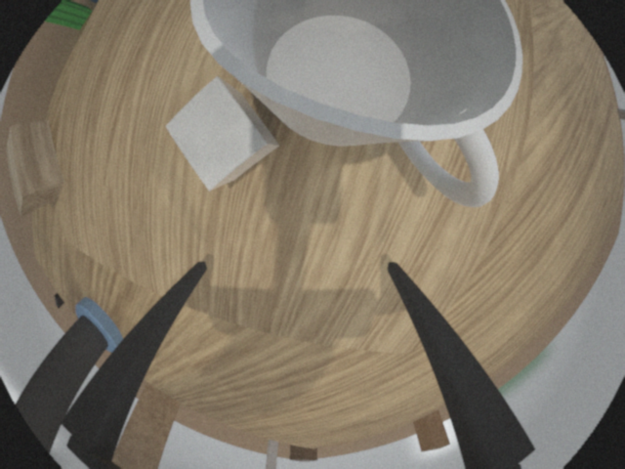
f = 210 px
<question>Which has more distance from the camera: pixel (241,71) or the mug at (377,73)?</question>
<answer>The mug at (377,73)</answer>
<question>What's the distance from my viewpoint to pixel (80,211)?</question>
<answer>About 11.8 cm</answer>
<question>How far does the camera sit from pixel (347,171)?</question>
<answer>About 11.4 cm</answer>
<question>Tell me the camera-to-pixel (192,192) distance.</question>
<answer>About 11.8 cm</answer>
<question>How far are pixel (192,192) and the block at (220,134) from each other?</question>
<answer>About 5.9 cm</answer>
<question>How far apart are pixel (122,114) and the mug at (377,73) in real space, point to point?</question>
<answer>About 17.3 cm</answer>
